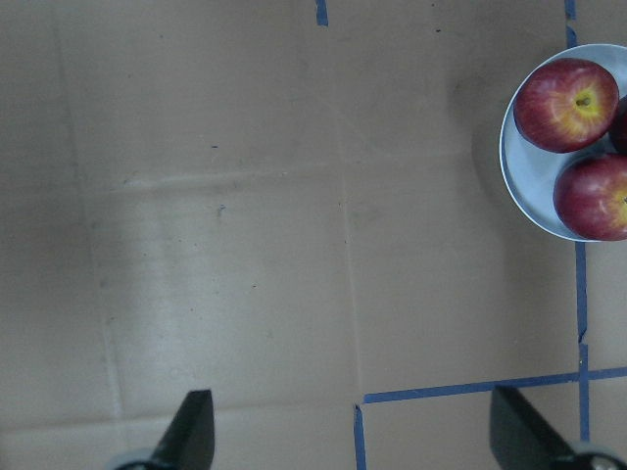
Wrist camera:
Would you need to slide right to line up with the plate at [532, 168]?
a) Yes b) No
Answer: a)
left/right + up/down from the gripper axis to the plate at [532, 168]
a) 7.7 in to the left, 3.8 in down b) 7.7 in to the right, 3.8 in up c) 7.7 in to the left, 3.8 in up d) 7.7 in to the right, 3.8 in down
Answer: b)
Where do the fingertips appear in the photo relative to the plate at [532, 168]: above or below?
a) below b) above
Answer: a)
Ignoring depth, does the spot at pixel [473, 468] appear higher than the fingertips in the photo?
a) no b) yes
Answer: a)
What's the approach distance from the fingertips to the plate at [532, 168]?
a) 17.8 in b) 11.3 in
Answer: b)
